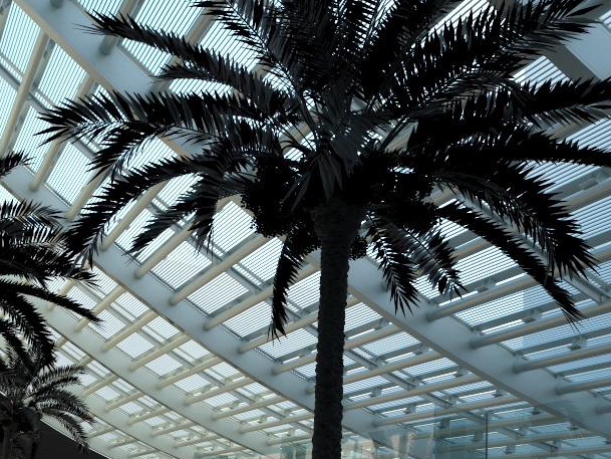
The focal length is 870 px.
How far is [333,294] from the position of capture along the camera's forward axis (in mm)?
7495

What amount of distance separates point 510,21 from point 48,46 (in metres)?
9.81

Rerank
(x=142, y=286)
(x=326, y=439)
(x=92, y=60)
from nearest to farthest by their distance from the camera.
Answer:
(x=326, y=439), (x=92, y=60), (x=142, y=286)

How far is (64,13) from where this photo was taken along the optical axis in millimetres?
13312

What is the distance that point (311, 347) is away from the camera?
18.7 meters

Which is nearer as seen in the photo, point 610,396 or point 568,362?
point 610,396

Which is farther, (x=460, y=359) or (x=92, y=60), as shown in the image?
(x=460, y=359)

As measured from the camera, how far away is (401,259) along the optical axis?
9.59 meters

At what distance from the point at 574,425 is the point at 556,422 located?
7.3 inches

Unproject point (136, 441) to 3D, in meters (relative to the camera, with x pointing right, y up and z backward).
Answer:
(-6.36, -7.97, -32.04)

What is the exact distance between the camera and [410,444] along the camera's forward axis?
8.07 metres

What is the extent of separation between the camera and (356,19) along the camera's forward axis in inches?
295

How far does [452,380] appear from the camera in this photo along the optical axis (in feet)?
54.8

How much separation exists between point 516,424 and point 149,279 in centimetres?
1330

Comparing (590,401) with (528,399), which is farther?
(528,399)

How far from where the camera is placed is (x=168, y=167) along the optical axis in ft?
26.2

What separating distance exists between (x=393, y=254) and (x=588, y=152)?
9.09 ft

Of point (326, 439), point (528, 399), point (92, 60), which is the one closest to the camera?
point (326, 439)

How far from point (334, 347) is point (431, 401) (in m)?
11.3

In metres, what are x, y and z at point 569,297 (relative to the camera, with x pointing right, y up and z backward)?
(2.52, -0.67, -8.59)

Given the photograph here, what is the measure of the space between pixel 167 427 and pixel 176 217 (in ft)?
70.9

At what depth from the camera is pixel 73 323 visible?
2417 cm

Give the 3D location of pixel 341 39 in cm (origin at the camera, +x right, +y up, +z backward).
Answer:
(26, 142, -696)
